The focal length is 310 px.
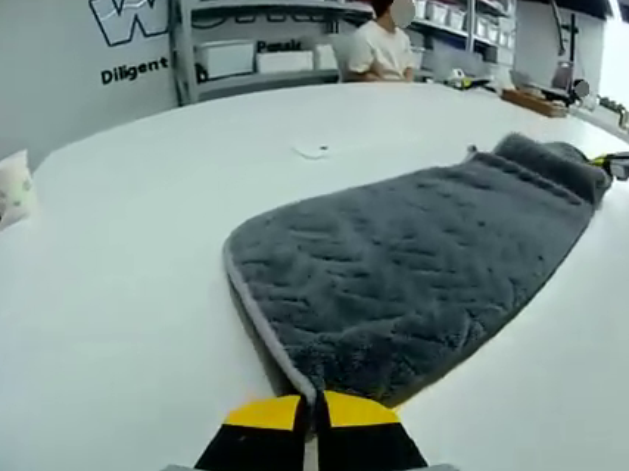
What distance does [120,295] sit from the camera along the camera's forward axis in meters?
0.182

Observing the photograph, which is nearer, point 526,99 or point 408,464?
point 408,464

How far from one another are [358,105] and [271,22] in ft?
7.470

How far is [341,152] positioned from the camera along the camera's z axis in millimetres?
392

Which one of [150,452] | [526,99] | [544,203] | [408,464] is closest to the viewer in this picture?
[408,464]

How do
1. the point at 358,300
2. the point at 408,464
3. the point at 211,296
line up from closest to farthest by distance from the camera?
1. the point at 408,464
2. the point at 358,300
3. the point at 211,296

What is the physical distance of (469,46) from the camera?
2822 mm

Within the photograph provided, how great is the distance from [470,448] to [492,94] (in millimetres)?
1594

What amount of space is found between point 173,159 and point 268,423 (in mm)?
400

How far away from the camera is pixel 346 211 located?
24.3 cm

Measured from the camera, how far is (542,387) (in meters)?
0.118

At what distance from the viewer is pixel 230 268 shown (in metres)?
0.192

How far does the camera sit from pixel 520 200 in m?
0.275

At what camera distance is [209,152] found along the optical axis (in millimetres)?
412

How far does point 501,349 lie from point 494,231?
114 mm

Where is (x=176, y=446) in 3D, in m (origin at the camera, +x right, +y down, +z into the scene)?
(-0.061, 0.092, 0.104)

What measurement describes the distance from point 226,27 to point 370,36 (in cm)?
131.1

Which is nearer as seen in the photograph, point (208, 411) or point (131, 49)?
point (208, 411)

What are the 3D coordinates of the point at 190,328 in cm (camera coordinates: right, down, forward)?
(-7.0, 5.2, 16.2)

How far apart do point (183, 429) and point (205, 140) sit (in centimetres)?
44.3

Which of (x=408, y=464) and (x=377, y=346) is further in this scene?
(x=377, y=346)

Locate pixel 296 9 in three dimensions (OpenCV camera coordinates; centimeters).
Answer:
(-14.3, -206.0, 228.8)

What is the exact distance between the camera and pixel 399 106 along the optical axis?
2.230ft
